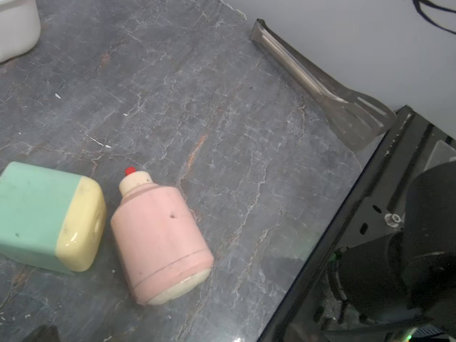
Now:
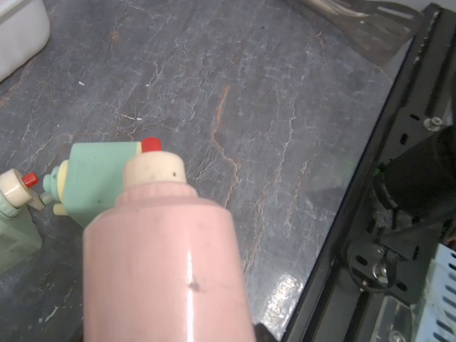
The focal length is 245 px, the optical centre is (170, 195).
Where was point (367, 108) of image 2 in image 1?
[335, 189]
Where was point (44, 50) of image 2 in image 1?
[28, 53]
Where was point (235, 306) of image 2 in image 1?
moved
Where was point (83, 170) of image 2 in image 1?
[10, 194]
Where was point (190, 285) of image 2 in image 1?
moved
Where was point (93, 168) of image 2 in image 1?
[23, 194]
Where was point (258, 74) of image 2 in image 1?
[237, 130]
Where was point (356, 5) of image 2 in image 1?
[339, 90]
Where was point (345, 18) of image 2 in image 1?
[327, 99]
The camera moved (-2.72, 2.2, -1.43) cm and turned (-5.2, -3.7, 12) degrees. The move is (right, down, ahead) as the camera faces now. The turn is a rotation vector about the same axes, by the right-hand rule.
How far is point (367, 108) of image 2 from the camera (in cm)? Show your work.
Match in image 1: (335, 189)
Lens distortion: small, but non-square pixels can throw off triangulation
Depth by eye: about 29.4 cm
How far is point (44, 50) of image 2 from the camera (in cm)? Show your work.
Match in image 1: (28, 53)
Lens distortion: small, but non-square pixels can throw off triangulation
Depth by eye: about 32.4 cm
